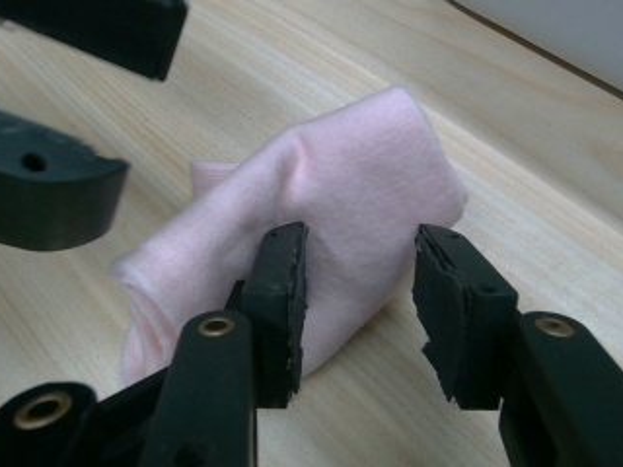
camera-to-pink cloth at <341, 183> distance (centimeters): 8.8
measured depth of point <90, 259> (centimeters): 14.0
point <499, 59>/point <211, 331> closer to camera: point <211, 331>
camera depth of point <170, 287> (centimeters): 8.4
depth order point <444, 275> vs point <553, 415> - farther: point <444, 275>
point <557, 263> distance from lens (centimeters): 12.2
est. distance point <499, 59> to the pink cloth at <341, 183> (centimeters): 10.4
